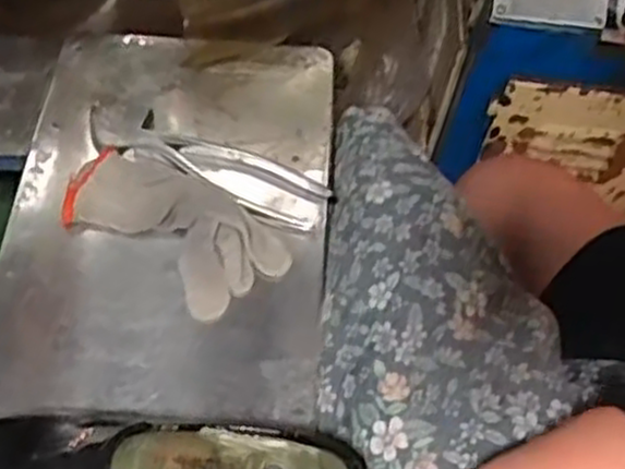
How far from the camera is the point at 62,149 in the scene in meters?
0.616

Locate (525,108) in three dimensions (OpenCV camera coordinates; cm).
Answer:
(26.0, -15.4, 102.3)

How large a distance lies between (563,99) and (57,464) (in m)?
0.777

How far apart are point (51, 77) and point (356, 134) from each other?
0.246 meters

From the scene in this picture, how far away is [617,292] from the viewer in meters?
1.317

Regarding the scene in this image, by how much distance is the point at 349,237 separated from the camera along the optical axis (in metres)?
0.544

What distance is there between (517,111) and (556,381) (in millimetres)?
606

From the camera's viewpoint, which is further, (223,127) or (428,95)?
(428,95)

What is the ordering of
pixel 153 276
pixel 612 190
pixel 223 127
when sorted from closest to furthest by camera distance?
pixel 153 276, pixel 223 127, pixel 612 190

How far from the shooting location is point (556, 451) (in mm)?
388

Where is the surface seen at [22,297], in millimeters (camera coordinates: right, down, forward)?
(-191, 41, 546)

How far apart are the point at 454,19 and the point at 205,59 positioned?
0.459 meters

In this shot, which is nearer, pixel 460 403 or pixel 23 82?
pixel 460 403

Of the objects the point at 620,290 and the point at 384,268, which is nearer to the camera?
the point at 384,268

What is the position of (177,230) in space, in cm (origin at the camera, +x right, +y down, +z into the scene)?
(-9.4, -0.3, 57.7)

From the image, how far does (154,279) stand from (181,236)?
35 mm

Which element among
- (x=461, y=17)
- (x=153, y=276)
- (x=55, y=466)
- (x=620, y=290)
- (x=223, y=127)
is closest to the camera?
(x=55, y=466)

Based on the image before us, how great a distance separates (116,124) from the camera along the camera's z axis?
632mm

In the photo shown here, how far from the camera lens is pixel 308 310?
56.0 cm

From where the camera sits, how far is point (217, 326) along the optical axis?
1.802 feet

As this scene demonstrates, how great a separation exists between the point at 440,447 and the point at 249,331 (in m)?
0.156

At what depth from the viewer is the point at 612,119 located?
103.4 centimetres

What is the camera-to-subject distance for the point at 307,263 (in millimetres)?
579
